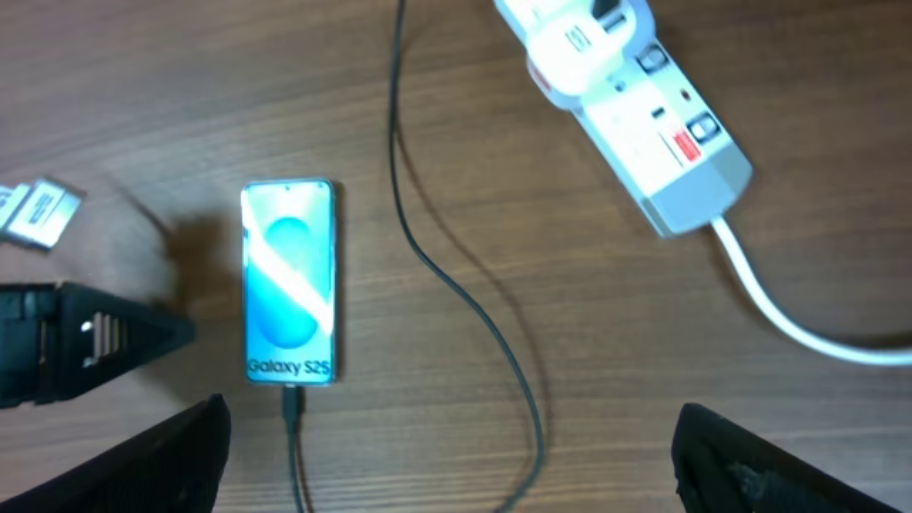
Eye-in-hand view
(1) Tell me how long the phone at (289, 205) is, end to end.
1) 14.5 centimetres
2) 10.0 centimetres
3) 6.9 centimetres
4) 20.9 centimetres
Solution: 1
(2) Estimate the camera's range to the phone at (289, 205).
1) 21.3 centimetres
2) 33.4 centimetres
Solution: 2
